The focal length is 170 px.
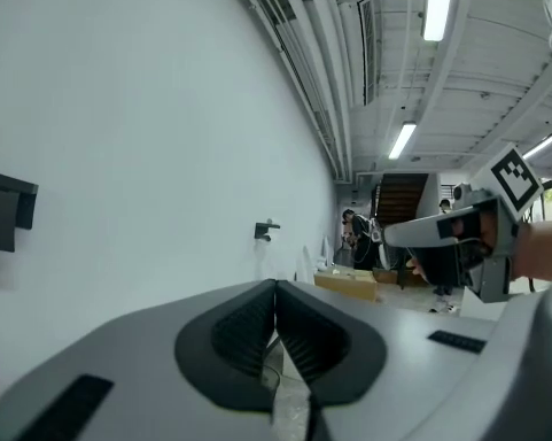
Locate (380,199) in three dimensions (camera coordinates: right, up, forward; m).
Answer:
(2.982, 0.546, 4.509)

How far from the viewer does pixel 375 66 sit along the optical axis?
116.8 centimetres

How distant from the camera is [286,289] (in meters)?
0.102

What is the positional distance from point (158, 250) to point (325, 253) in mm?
2823

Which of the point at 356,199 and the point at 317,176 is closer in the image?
the point at 317,176

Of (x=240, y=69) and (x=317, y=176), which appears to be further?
(x=317, y=176)

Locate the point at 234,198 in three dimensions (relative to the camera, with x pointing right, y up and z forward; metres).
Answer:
(-0.206, 0.110, 0.843)

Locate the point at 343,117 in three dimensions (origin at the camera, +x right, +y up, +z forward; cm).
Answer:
(84.6, 124.3, 182.4)

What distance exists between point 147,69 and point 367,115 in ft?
9.173

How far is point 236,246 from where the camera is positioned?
89.0cm

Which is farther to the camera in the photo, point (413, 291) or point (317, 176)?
point (413, 291)

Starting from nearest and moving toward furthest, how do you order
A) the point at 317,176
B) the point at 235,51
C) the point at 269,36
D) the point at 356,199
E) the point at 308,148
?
the point at 235,51, the point at 269,36, the point at 308,148, the point at 317,176, the point at 356,199

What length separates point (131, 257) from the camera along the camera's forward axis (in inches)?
16.40

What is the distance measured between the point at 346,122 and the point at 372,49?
96.6 cm

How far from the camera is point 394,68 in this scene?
4.074 feet

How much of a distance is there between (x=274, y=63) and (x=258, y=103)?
1.881 feet

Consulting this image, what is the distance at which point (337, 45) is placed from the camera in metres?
0.910

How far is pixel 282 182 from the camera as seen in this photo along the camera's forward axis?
4.504 feet

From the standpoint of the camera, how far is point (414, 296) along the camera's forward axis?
2.530 metres

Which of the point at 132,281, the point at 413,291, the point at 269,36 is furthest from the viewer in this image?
the point at 413,291

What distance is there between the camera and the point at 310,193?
7.146 feet

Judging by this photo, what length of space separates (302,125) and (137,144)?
5.792ft

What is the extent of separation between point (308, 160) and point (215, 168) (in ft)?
5.107
